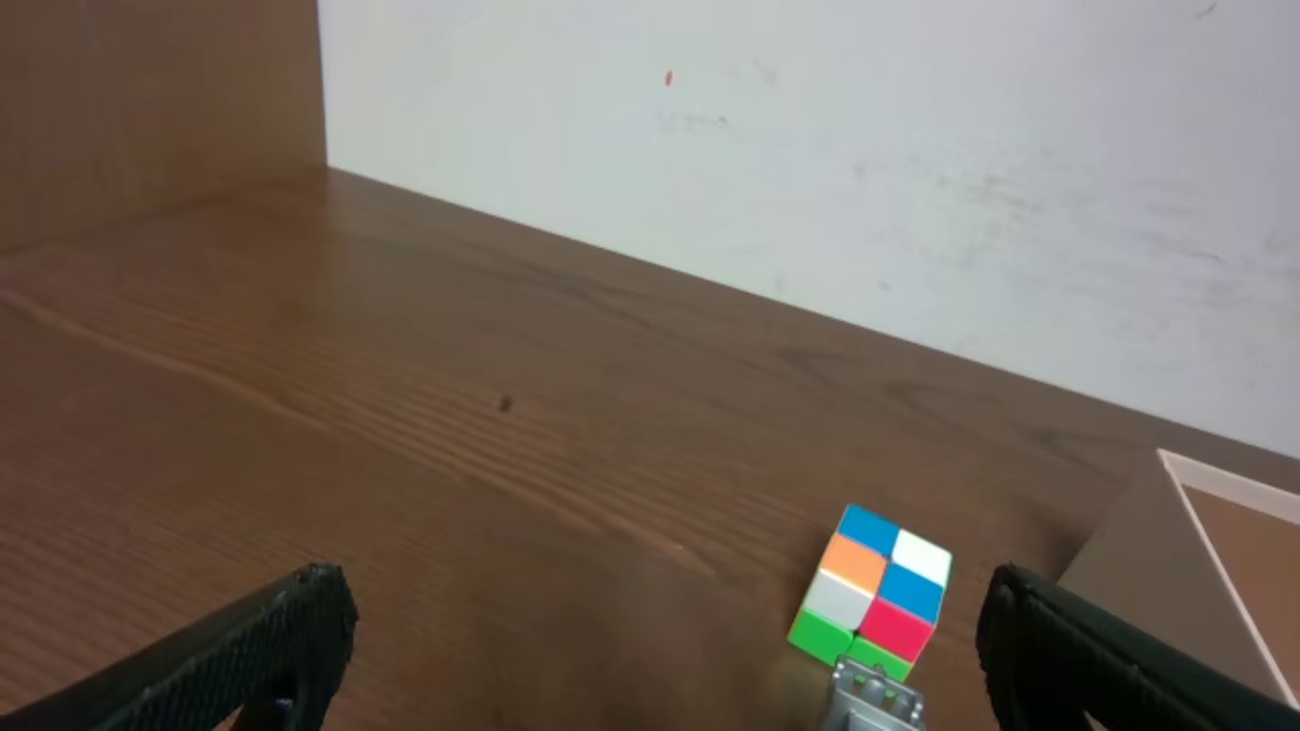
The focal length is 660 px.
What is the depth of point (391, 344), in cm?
44.3
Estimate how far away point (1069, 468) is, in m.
0.47
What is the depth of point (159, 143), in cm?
53.2
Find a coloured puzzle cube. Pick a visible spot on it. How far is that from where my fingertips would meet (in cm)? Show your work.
Where the fingertips would meet: pixel (648, 601), depth ≈ 9.5 cm
Coloured puzzle cube: pixel (868, 612), depth ≈ 27.2 cm
Forward = object depth - fingertip depth = 27.2 - 9.5 = 17.7 cm
Right of the fingertips ≈ 8.9 cm
Down from the fingertips ≈ 6.7 cm
Total distance = sqrt(forward^2 + right^2 + down^2) = sqrt(17.7^2 + 8.9^2 + 6.7^2) = 20.9 cm
